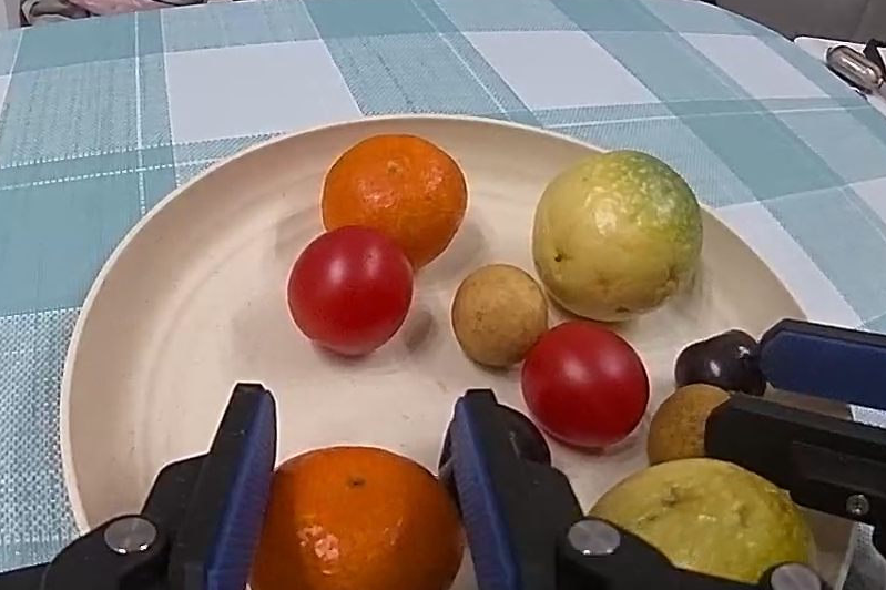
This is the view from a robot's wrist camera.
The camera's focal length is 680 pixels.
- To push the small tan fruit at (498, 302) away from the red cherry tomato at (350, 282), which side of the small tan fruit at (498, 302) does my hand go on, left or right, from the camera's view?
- left
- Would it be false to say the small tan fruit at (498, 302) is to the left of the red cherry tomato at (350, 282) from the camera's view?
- yes
